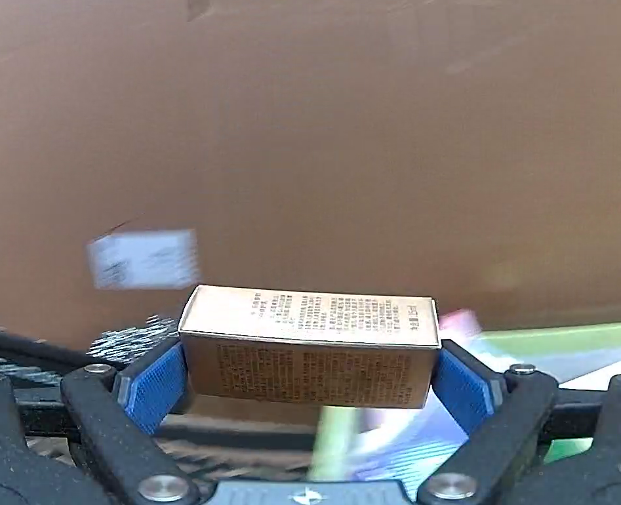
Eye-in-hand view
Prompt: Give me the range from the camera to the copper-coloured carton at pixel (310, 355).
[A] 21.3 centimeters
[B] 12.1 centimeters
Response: [B]

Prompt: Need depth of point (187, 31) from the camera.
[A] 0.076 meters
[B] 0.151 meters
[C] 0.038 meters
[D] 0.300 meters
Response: [D]

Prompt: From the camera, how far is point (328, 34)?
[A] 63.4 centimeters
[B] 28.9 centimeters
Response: [B]

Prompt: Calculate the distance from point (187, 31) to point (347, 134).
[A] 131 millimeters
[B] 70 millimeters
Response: [A]

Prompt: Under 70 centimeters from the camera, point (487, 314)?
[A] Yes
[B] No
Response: [A]

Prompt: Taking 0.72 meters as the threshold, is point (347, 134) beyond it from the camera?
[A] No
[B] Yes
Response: [A]

